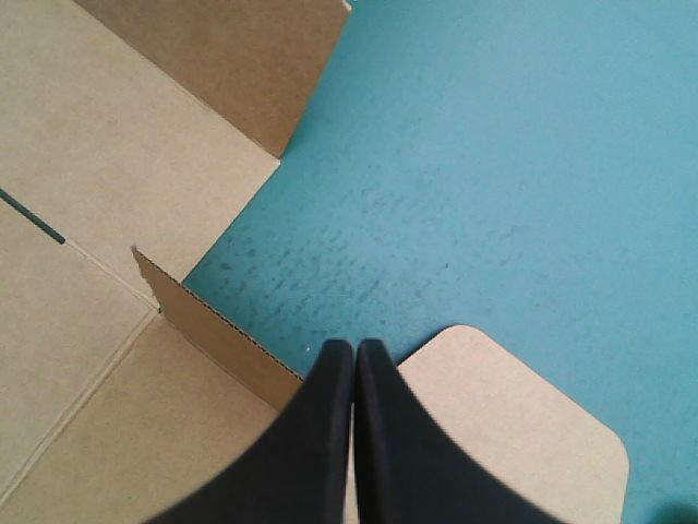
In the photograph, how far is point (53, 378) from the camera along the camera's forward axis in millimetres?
269

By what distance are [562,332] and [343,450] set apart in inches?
9.99

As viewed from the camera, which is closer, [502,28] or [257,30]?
[257,30]

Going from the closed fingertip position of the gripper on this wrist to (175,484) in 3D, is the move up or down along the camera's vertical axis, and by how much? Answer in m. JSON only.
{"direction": "down", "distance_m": 0.090}

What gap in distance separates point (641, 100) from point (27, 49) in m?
0.355

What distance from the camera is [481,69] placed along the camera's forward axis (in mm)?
322

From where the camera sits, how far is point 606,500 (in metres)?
0.289

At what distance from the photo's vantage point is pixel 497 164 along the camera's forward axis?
0.314m

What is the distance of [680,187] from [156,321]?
0.307 meters

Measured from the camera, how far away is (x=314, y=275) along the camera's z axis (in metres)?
0.294

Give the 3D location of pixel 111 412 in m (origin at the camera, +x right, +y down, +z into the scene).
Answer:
(-0.117, 0.087, 0.269)

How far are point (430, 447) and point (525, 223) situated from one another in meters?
0.251

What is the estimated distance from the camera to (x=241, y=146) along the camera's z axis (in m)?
0.301

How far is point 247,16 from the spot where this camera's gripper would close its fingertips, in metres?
0.163

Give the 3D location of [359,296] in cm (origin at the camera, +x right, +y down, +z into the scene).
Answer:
(0.6, 3.3, 29.4)

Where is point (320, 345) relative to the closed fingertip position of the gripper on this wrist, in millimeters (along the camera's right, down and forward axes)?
(-16, 26, 166)

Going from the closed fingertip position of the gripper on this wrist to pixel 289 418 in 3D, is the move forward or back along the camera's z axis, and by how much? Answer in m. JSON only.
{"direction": "back", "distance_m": 0.037}

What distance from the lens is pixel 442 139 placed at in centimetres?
31.3

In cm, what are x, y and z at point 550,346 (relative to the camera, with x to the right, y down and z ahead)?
(11.2, 6.1, 30.0)

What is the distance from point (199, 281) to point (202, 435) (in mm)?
78

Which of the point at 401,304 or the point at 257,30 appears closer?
the point at 257,30

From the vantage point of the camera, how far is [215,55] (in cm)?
25.9

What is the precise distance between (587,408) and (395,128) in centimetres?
18.8

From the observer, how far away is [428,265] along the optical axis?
0.301 m

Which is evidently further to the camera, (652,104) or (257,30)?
(652,104)
